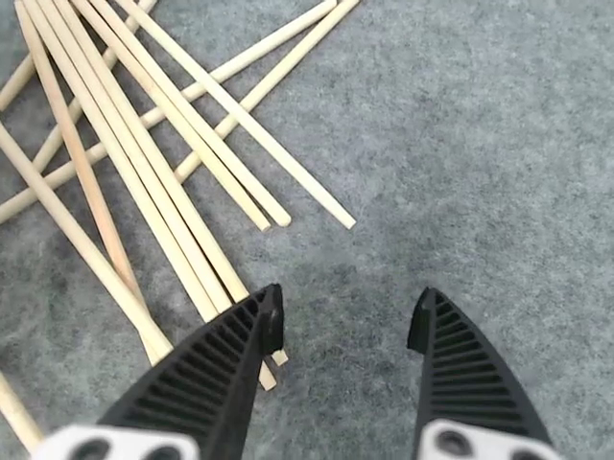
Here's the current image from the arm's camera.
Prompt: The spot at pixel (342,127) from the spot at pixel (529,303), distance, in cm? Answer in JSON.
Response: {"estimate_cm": 10.3}

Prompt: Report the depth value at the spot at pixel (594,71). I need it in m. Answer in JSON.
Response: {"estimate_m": 0.205}

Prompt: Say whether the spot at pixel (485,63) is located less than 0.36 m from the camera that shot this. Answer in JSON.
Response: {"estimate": true}

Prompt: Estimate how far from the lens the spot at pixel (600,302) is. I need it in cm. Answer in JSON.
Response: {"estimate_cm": 16.9}

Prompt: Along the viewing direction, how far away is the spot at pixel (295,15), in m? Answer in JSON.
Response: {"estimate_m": 0.204}

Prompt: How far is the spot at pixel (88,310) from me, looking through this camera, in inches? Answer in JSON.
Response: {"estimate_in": 6.1}

